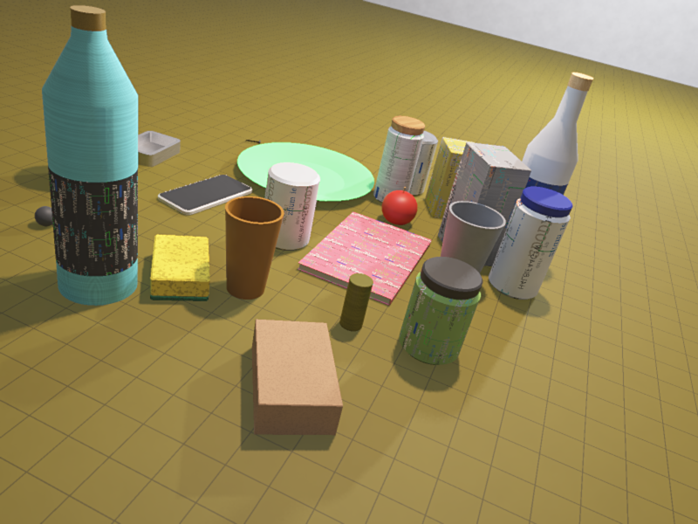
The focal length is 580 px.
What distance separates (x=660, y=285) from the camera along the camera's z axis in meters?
0.98

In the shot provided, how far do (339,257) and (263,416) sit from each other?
0.34 meters

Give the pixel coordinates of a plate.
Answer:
(327,164)

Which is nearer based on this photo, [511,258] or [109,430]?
[109,430]

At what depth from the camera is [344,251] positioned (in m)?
0.85

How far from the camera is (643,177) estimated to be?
4.896 ft

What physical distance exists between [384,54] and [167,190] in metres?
1.51

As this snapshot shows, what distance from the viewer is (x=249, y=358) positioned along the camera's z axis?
0.64m

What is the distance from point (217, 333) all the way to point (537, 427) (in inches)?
14.56

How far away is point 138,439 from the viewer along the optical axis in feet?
1.71

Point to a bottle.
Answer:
[92,165]

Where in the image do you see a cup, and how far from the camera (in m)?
(250, 244), 0.677 m

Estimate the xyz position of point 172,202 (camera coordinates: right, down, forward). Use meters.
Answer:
(-0.271, -0.092, 0.889)

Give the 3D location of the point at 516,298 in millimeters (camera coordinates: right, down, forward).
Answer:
(246, 53, 849)

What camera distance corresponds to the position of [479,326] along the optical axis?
2.545ft

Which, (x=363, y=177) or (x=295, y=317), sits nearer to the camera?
(x=295, y=317)

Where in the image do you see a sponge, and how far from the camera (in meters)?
(180, 268), 0.702 meters

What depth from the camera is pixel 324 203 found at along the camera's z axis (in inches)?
39.64

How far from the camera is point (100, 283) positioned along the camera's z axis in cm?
65.1

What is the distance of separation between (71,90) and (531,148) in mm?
620

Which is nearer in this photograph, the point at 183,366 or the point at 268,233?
the point at 183,366
